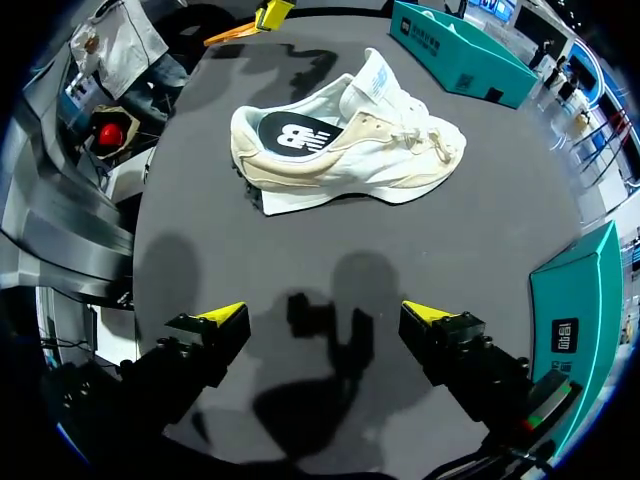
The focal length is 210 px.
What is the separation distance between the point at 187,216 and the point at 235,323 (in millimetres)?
229

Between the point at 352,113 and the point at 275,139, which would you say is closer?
the point at 352,113

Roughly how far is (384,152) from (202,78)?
1.718 ft

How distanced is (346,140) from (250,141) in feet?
0.263

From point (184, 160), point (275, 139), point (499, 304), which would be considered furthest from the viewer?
point (184, 160)

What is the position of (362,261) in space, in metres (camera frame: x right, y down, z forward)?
(0.042, 0.034, 0.229)

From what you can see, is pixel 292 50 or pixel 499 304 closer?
pixel 499 304

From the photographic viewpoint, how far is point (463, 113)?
0.311 m

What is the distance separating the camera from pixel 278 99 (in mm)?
319

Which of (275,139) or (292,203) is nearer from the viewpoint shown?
(275,139)

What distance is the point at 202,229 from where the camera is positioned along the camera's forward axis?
0.803 feet

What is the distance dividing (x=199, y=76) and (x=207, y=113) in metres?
0.225

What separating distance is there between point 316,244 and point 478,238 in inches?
8.58

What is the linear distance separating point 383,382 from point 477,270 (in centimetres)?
18.0

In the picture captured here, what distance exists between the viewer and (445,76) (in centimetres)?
31.7

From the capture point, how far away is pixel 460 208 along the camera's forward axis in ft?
0.811

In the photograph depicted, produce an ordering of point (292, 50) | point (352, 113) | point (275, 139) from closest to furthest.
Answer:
1. point (352, 113)
2. point (275, 139)
3. point (292, 50)

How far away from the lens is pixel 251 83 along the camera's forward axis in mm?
344

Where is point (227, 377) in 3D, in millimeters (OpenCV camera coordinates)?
(-114, 174, 186)

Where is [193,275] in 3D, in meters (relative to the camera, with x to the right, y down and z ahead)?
(-0.165, 0.057, 0.226)

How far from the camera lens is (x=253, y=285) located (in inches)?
8.77

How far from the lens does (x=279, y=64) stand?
36.6 cm

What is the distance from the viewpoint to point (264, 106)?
314 mm
